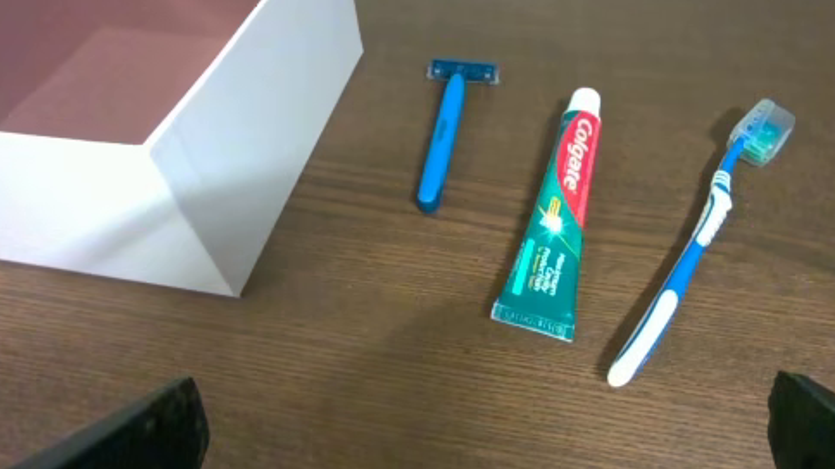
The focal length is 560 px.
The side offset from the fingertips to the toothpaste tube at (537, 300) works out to 26 millimeters right.
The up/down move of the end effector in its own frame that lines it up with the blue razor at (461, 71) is 4 millimeters up.
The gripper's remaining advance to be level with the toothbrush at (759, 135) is 212 millimeters.
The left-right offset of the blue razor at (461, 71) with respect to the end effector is 9 millimeters left.
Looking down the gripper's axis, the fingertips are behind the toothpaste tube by 126 millimeters.
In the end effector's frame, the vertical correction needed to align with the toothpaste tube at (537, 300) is 63 millimeters down.
